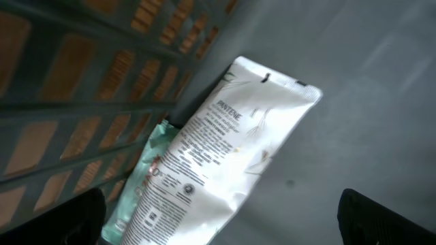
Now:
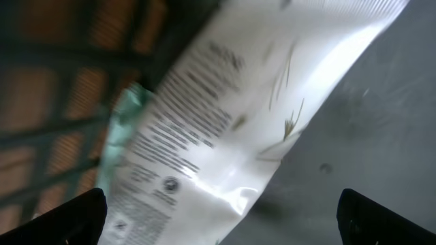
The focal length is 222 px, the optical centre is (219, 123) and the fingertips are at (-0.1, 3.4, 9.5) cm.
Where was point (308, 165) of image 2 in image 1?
[279, 181]
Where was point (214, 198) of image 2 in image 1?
[217, 198]
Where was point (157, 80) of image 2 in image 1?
[183, 120]
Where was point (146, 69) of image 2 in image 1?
[171, 111]
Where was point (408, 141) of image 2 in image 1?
[340, 167]
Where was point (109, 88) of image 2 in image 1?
[147, 125]
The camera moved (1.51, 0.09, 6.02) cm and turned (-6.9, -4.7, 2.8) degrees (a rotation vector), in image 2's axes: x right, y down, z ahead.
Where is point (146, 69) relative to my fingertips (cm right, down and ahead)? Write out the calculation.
Same point in image 1: (171, 111)
Lens distortion: small
With the camera's turn undone = (171, 111) rotated by (6.9, 4.7, -2.8) degrees = (188, 86)
Disparity in x = 188 - 146 = 42 px
Pixels from centre = 188 - 219 = -31 px
Depth = (focal length * move right - pixels from centre * move ahead) / disparity = (222 * 1.51 - (-31) * 6.02) / 42 = (335.22 - (-186.62)) / 42 = 521.84 / 42 = 12.4 cm
Right of the camera = (x - centre x) * depth / focal length = (146 - 219) * 12.4 / 222 = -4.1 cm
Down from the camera = (y - centre y) * depth / focal length = (69 - 123) * 12.4 / 222 = -3.0 cm
Offset = (right, down, depth) - fingertips = (-4.1, -3.0, 12.4) - (-0.1, 3.4, 9.5) = (-4.0, -6.4, 2.9) cm
Between the fingers? no
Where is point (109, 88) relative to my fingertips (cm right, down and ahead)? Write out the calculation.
Same point in image 1: (147, 125)
Lens distortion: small
With the camera's turn undone = (147, 125) rotated by (6.9, 4.7, -2.8) degrees = (166, 101)
Disparity in x = 166 - 109 = 57 px
Pixels from centre = 166 - 219 = -53 px
Depth = (focal length * move right - pixels from centre * move ahead) / disparity = (222 * 1.51 - (-53) * 6.02) / 57 = (335.22 - (-319.06)) / 57 = 654.28 / 57 = 11.5 cm
Right of the camera = (x - centre x) * depth / focal length = (109 - 219) * 11.5 / 222 = -5.7 cm
Down from the camera = (y - centre y) * depth / focal length = (88 - 123) * 11.5 / 222 = -1.8 cm
Offset = (right, down, depth) - fingertips = (-5.7, -1.8, 11.5) - (-0.1, 3.4, 9.5) = (-5.6, -5.2, 2.0) cm
Between the fingers? no
